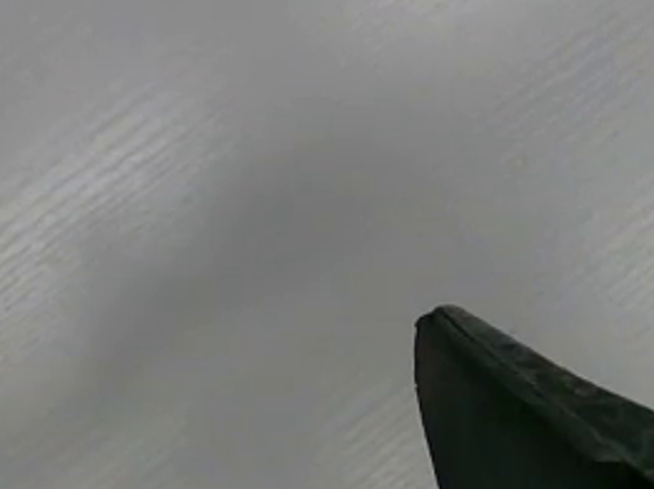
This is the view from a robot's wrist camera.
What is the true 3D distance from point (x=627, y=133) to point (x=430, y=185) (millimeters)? 56 millimeters
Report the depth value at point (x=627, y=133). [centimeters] 28.3 centimeters
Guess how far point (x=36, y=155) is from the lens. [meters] 0.265 meters
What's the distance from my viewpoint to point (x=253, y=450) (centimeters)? 27.5 centimeters
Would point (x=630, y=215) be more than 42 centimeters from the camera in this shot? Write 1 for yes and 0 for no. 0
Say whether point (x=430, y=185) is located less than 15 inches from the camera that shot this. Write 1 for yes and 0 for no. 1
